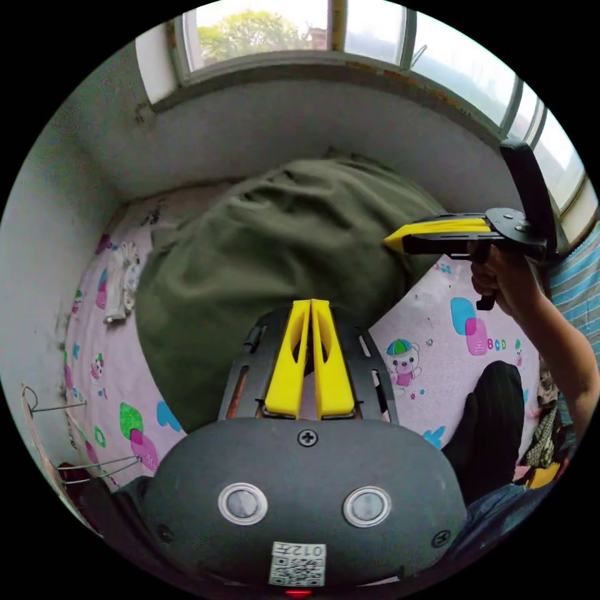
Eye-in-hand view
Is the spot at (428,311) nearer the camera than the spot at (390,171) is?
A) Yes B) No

B)

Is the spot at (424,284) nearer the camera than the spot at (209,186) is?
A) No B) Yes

B)

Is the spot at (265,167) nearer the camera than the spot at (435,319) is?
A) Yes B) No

B)

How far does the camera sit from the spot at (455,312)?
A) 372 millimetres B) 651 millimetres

A)

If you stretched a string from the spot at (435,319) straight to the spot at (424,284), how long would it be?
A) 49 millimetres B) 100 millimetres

B)

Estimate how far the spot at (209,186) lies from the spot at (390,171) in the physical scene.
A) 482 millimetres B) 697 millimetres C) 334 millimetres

B)

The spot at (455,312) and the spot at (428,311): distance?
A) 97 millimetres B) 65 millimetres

A)

